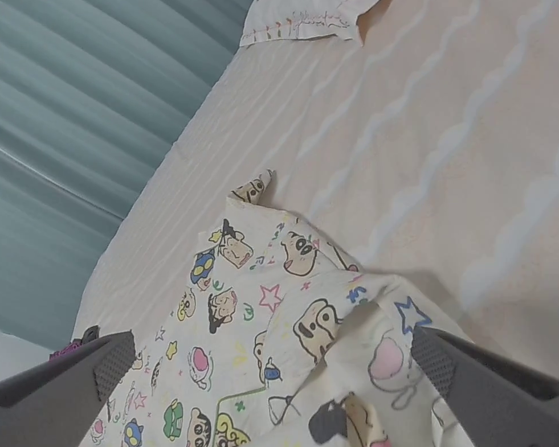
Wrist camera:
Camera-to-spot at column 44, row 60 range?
around 1.058 m
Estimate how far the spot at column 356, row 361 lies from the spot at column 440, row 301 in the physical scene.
around 0.060 m
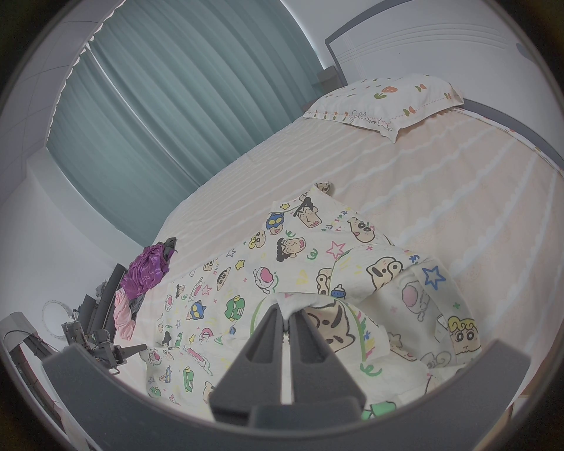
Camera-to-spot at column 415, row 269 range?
around 0.135 m
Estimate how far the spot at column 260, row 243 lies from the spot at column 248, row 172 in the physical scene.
around 0.503 m
